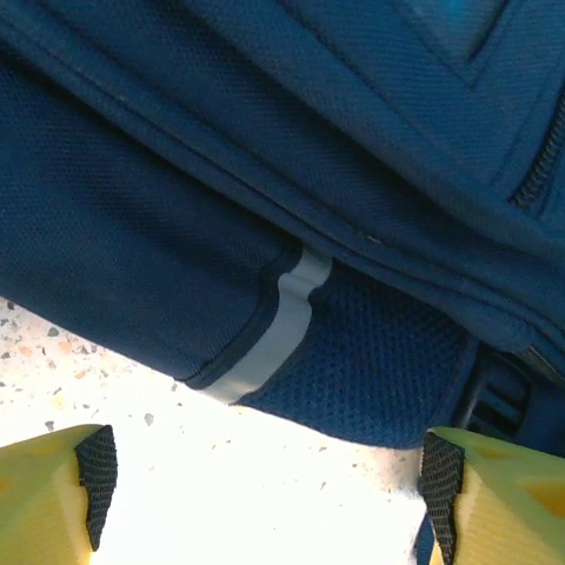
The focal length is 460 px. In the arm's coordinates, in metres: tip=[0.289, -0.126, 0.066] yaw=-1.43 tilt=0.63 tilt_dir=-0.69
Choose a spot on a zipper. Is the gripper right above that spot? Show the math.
Zipper: at (534, 187)
Where the gripper would land: (181, 381)
Offset right in the image ≈ 0.063 m
Offset up in the image ≈ 0.055 m
Image right, in the arm's axes = (cos(yaw), sin(yaw)) = (cos(-1.43), sin(-1.43)) = (0.140, -0.990)
Image up, in the arm's axes = (-sin(yaw), cos(yaw)) = (0.990, 0.140)
Move = offset right * image right + offset up * image up = 0.063 * (0.140, -0.990) + 0.055 * (0.990, 0.140) = (0.063, -0.055) m
Goal = tip + move = (0.289, -0.126) + (0.063, -0.055) = (0.352, -0.181) m
Distance to move = sqrt(0.063^2 + (-0.055)^2) = 0.084 m
Lined up (within 0.02 m)? 0.084 >= 0.02, so no
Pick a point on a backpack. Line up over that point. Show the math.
Backpack: at (192, 212)
Where the gripper would land: (181, 381)
Offset right in the image ≈ -0.008 m (as if seen from straight overhead; perspective puts the point's pixel right of the landing spot)
Offset up in the image ≈ 0.050 m
Image right, in the arm's axes = (cos(yaw), sin(yaw)) = (cos(-1.43), sin(-1.43)) = (0.140, -0.990)
Image up, in the arm's axes = (-sin(yaw), cos(yaw)) = (0.990, 0.140)
Move = offset right * image right + offset up * image up = -0.008 * (0.140, -0.990) + 0.050 * (0.990, 0.140) = (0.048, 0.015) m
Goal = tip + move = (0.289, -0.126) + (0.048, 0.015) = (0.337, -0.111) m
Distance to move = sqrt(0.048^2 + 0.015^2) = 0.050 m
Lined up already (within 0.02 m)? 0.050 >= 0.02, so no
